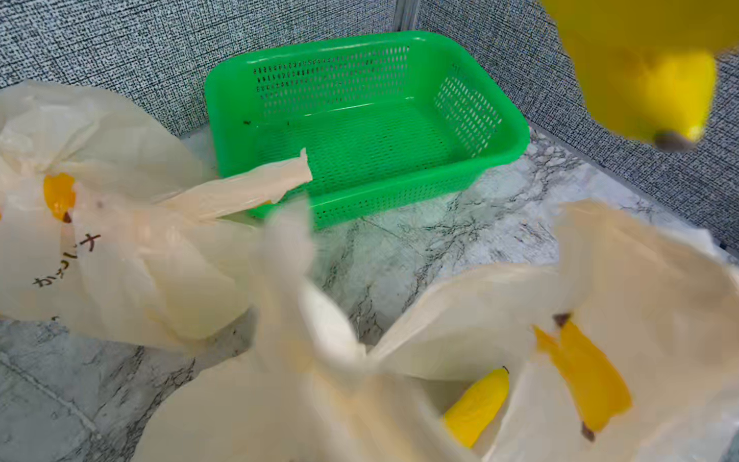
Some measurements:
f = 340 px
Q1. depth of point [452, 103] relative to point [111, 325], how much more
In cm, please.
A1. 31.1 cm

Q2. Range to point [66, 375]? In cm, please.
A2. 30.1 cm

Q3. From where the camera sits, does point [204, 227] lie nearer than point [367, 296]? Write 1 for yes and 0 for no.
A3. 1

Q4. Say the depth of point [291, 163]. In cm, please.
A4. 25.0 cm

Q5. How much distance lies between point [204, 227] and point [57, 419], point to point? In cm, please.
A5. 23.4 cm

